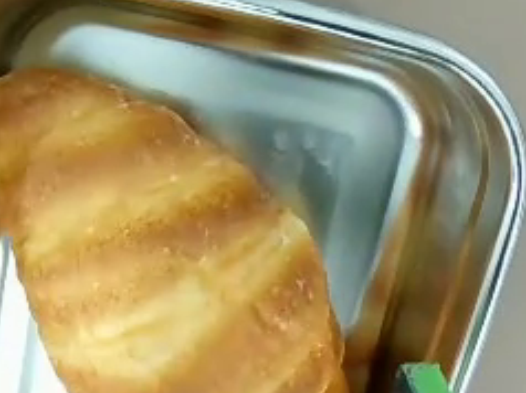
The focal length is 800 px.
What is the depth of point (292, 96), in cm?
19.9
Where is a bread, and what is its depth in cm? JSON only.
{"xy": [175, 283], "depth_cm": 16.8}
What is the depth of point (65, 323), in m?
0.173
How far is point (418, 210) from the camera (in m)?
0.198
